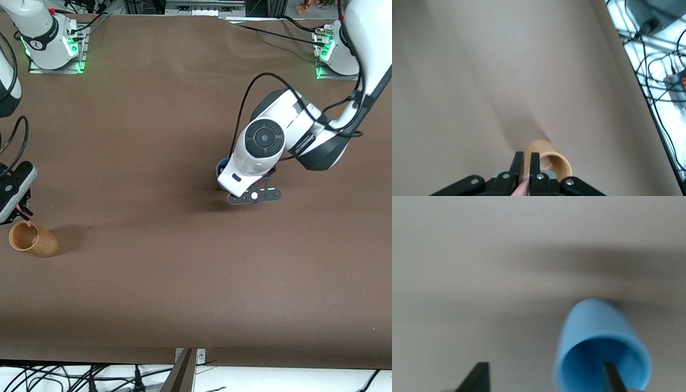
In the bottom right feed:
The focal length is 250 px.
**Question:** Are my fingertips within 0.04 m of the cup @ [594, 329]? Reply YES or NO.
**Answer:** NO.

